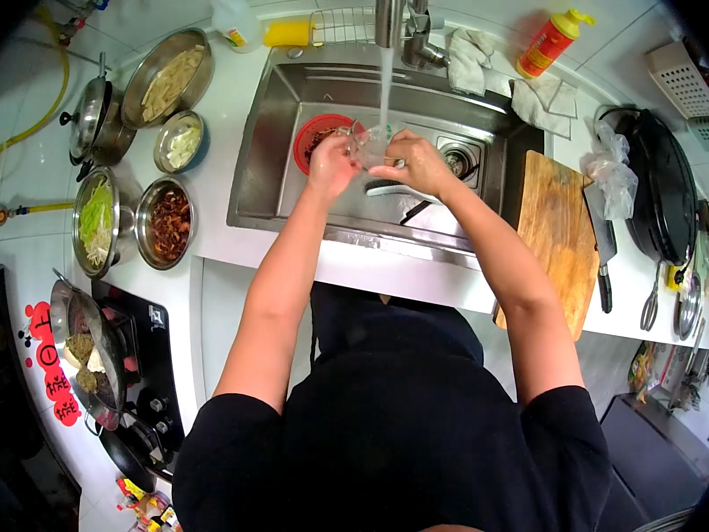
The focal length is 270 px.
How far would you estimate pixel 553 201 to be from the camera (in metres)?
0.419

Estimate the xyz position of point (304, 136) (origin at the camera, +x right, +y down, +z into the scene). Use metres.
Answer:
(-0.126, -0.329, 0.625)

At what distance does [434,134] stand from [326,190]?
16.29 inches

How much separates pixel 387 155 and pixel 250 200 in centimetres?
31.3

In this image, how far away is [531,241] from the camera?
43.2 cm

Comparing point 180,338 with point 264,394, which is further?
point 180,338

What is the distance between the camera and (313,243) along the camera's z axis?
1.292 ft

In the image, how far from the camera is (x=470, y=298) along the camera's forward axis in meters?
0.497

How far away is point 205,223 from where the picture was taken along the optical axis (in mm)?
511

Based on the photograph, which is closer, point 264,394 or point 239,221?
point 264,394

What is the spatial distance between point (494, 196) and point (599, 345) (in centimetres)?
137.3

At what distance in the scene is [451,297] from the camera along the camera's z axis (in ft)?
1.630

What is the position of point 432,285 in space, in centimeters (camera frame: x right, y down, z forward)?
(14.8, 3.6, 49.9)

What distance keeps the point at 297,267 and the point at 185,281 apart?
35.0cm

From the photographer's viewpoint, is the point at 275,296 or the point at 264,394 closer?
the point at 264,394

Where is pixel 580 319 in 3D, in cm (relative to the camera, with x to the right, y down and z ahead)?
(50.0, 11.1, 43.4)

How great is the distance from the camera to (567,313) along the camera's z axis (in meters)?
0.436

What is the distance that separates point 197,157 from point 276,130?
20.4 cm

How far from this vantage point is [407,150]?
0.356m

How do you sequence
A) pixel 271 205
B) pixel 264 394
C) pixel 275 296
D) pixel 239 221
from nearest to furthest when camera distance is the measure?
pixel 264 394 → pixel 275 296 → pixel 239 221 → pixel 271 205

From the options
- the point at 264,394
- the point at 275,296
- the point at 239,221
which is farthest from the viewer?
the point at 239,221

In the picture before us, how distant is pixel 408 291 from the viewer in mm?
496

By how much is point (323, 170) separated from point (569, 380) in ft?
1.381
